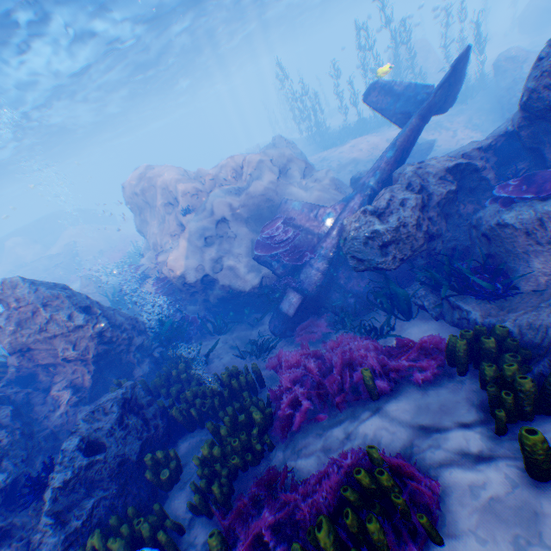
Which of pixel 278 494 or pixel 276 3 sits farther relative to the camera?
pixel 276 3

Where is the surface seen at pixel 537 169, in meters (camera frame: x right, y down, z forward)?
(6.37, -2.58, 6.69)

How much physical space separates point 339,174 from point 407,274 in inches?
446

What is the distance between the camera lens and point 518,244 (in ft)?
17.5

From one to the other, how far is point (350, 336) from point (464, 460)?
3.54 m

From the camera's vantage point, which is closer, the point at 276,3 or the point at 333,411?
the point at 333,411

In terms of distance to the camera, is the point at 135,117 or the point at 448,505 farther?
the point at 135,117

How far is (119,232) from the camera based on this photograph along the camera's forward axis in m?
33.2

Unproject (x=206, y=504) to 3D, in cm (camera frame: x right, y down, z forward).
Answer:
(-99, 327, 393)

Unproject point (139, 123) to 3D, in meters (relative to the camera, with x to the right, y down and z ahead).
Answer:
(-24.38, -27.15, 49.22)

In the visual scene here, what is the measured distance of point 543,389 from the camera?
10.2ft

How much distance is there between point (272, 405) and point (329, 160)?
56.4 ft

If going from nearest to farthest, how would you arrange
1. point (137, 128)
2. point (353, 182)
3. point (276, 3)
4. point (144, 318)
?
point (144, 318), point (353, 182), point (276, 3), point (137, 128)

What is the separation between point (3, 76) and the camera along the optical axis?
1507cm

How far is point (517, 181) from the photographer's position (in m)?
5.66

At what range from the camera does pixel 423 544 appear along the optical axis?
2588 millimetres

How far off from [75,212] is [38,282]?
41.0m

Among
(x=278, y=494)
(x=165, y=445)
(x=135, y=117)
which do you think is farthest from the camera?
(x=135, y=117)

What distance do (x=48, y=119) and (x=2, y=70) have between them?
1213cm

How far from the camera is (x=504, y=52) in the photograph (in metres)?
17.7

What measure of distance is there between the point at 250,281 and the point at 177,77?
35551 mm

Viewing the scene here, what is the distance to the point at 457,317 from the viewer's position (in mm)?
5582

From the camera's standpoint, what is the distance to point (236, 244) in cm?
1073
